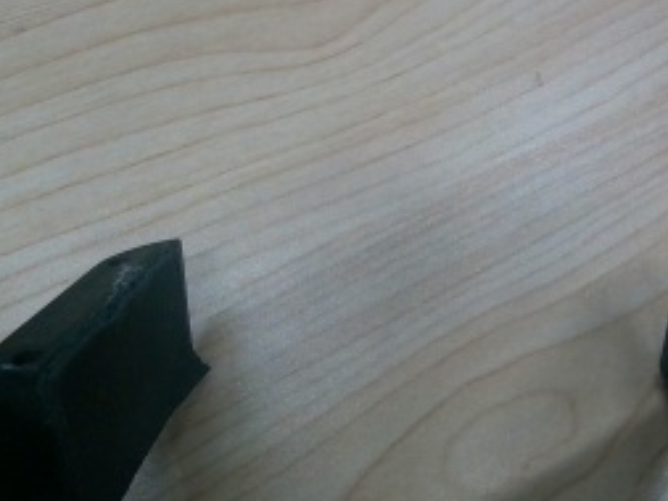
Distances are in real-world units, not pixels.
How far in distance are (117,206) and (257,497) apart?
0.063 metres

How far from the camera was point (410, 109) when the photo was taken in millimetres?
125

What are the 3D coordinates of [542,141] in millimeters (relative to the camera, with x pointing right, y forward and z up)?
(44, 119, 23)

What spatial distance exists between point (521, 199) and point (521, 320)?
2.6 centimetres

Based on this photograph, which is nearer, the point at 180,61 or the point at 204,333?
the point at 204,333

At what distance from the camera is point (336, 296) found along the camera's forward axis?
106 mm

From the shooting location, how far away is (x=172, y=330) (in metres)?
0.084

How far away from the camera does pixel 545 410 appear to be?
94mm

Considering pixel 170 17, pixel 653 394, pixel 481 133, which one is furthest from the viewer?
pixel 170 17

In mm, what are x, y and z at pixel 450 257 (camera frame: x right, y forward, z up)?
(22, 108, -1)

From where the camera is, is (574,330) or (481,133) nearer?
(574,330)

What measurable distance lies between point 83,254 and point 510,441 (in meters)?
0.086

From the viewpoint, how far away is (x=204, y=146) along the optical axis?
0.405 feet

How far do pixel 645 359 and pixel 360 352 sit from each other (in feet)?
0.165

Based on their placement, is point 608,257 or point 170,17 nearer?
point 608,257

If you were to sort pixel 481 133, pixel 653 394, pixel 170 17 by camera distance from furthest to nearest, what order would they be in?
pixel 170 17, pixel 481 133, pixel 653 394

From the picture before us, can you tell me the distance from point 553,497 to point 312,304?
52 millimetres

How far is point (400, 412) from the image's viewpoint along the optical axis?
0.096 metres

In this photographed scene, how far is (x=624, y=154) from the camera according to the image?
117 mm

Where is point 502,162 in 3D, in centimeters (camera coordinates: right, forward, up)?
(3.5, 11.7, 1.8)

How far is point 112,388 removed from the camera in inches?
2.74

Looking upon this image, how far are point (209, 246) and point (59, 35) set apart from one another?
7.1cm

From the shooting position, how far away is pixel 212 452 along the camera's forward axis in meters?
0.095
